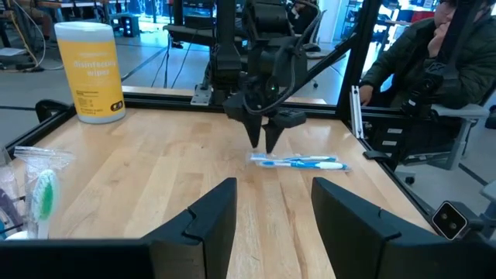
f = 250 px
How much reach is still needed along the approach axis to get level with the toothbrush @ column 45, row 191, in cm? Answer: 2.8 cm
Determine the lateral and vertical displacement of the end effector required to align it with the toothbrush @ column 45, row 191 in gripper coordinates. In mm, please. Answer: left 128 mm; down 20 mm
